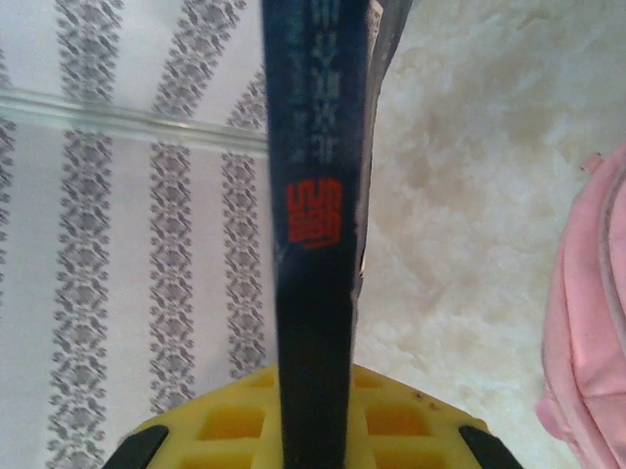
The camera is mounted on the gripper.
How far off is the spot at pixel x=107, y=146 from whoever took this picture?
The spot at pixel x=107, y=146 lies at roughly 66.7 centimetres from the camera.
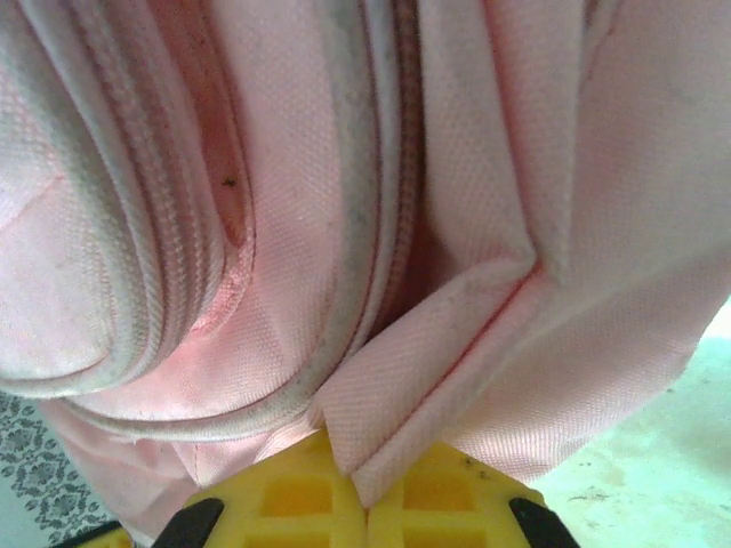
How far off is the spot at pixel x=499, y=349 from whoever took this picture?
The spot at pixel x=499, y=349 lies at roughly 7.9 centimetres from the camera.
